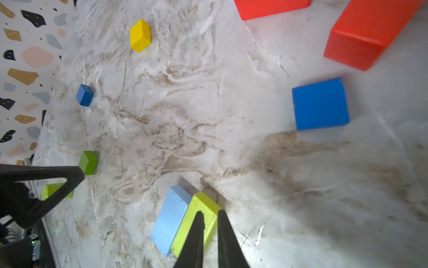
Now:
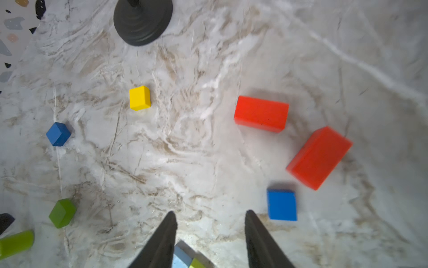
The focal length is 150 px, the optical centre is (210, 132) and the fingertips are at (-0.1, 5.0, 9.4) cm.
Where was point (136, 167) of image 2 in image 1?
[140, 108]
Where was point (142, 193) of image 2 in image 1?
[146, 134]
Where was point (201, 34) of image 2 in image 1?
out of view
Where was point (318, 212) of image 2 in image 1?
[394, 110]
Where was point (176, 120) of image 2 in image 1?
[175, 47]
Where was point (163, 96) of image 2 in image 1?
[162, 26]
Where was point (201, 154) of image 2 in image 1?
[202, 74]
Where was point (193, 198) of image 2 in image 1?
[195, 129]
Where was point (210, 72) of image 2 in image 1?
out of view
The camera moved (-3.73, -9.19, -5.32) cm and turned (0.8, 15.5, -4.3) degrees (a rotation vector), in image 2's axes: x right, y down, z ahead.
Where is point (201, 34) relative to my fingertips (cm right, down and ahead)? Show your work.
Same point in image 1: out of view, so can't triangulate
Estimated depth ≈ 24.8 cm
Right of the camera ≈ -1.5 cm
Down from the camera ≈ -15.1 cm
From the fingertips = (right, down, depth) − fingertips = (-1.5, -15.1, 24.8) − (-0.1, 5.0, 9.4) = (-1.4, -20.1, 15.4) cm
Is that point where the fingertips would close? no
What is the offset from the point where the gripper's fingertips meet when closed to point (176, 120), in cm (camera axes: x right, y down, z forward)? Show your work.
Same point in image 1: (175, 47)
Lens distortion: small
Corrected for the turn = (175, 47) rotated by (-0.8, -15.5, 4.3) degrees = (136, 37)
Disparity in y = 37 − 120 = -83 px
Pixels from centre = 37 − 132 = -95 px
Depth = (focal length × move down − pixels from centre × move ahead) ÷ disparity = (150 × (-9.19) − (-95) × (-5.32)) ÷ (-83) = (-1378.5 − 505.4) ÷ (-83) = -1883.9 ÷ (-83) = 22.7 cm
Right of the camera ≈ -5.2 cm
Down from the camera ≈ -1.6 cm
From the fingertips = (right, down, depth) − fingertips = (-5.2, -1.6, 22.7) − (-0.1, 5.0, 9.4) = (-5.1, -6.6, 13.3) cm
Is that point where the fingertips would close? no
